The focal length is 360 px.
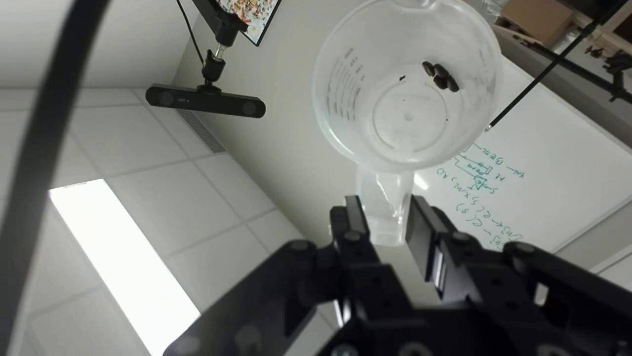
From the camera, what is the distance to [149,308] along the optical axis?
1.835 m

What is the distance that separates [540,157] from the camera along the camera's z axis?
6.400 ft

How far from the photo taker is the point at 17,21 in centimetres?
217.5

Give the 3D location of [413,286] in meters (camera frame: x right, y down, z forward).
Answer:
(0.695, 0.773, 2.590)

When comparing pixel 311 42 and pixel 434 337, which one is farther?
pixel 311 42

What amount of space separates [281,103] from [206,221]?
1.079m

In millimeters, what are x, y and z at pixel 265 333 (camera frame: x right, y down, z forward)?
(-13, 39, 91)

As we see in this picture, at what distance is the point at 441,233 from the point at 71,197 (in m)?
2.355

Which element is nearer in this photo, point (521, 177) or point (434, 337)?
point (434, 337)

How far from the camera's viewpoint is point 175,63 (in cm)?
319.1

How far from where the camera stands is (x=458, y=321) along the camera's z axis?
92 mm

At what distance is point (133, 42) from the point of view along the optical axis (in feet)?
9.050

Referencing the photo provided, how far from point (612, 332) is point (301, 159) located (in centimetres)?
278.9

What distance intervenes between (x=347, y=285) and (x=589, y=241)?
231.7 centimetres

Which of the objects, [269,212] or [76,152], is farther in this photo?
[269,212]

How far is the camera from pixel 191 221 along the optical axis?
94.74 inches

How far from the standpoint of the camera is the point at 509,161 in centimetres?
202.6
